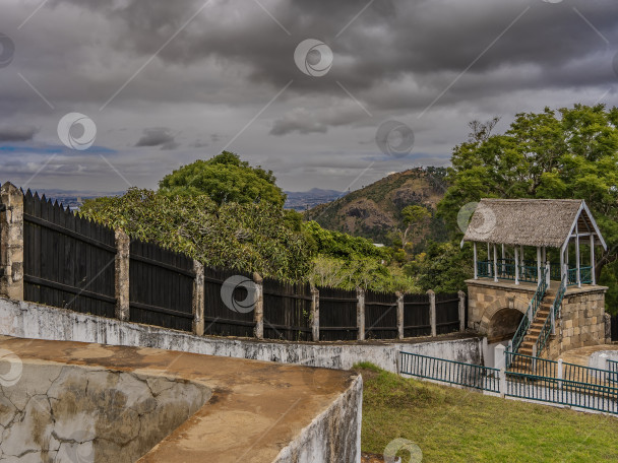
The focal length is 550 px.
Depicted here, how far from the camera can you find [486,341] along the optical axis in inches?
825

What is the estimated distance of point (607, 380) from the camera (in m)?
15.1

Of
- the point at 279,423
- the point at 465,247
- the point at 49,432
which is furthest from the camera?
the point at 465,247

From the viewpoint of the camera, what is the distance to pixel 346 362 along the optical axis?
1560cm

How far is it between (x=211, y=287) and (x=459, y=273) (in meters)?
17.3

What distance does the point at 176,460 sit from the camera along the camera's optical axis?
225 centimetres

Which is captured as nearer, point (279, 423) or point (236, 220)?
point (279, 423)

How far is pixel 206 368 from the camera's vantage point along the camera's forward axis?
11.5 ft

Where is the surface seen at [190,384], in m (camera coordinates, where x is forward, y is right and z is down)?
(3.19, -0.69, 0.89)

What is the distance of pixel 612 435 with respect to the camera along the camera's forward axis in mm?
11467

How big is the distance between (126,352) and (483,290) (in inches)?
767

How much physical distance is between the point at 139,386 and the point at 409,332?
56.0 ft

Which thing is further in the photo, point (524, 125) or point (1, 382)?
point (524, 125)

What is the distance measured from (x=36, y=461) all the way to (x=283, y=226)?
696 inches

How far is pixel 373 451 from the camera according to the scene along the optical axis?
29.4 feet

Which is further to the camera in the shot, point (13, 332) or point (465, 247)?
point (465, 247)

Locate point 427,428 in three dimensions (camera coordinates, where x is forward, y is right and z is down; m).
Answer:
(10.96, 2.35, 3.93)

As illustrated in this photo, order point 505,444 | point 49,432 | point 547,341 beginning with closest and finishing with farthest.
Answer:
point 49,432 < point 505,444 < point 547,341

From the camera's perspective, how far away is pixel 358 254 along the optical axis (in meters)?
36.7

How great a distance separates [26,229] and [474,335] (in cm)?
1715

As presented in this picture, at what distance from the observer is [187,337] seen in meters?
10.7

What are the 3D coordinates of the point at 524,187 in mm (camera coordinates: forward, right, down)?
(26609, 10378, -2123)

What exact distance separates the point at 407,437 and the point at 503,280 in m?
13.3
